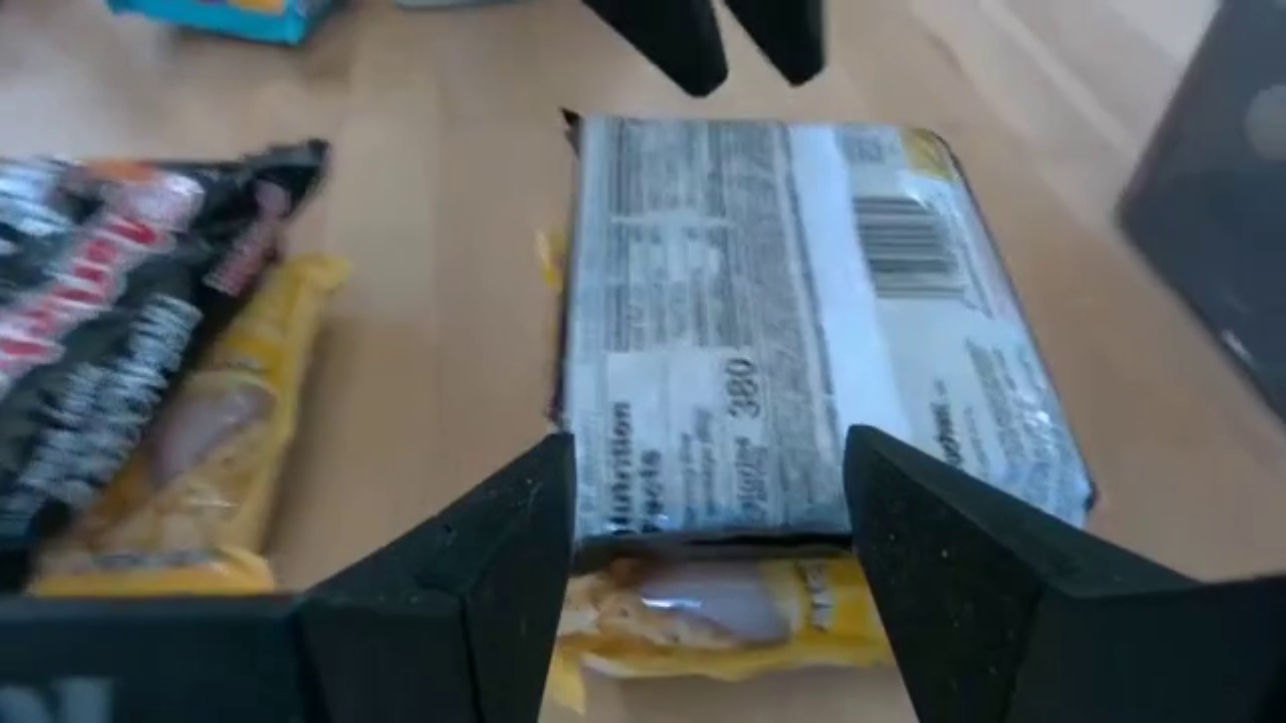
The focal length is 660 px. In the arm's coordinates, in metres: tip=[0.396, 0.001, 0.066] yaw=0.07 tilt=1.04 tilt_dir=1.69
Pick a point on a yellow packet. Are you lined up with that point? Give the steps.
Yellow packet: at (171, 529)
Going straight down, the gripper lands at: (703, 502)
Offset right in the picture ≈ -0.125 m
Offset up in the picture ≈ 0.011 m (measured in the arm's xy plane; from this camera angle, the point appears below the landing spot)
Picture right, in the arm's axes = (cos(yaw), sin(yaw)) = (cos(0.07), sin(0.07)) = (0.998, 0.070)
Picture up, in the arm's axes = (-sin(yaw), cos(yaw)) = (-0.070, 0.998)
Move = offset right * picture right + offset up * picture up = -0.125 * (0.998, 0.070) + 0.011 * (-0.070, 0.998) = (-0.126, 0.002) m
Target = tip + move = (0.396, 0.001) + (-0.126, 0.002) = (0.270, 0.003) m
Distance to move = sqrt((-0.126)^2 + 0.002^2) = 0.126 m
Lined up (within 0.02 m)? 0.126 >= 0.02, so no
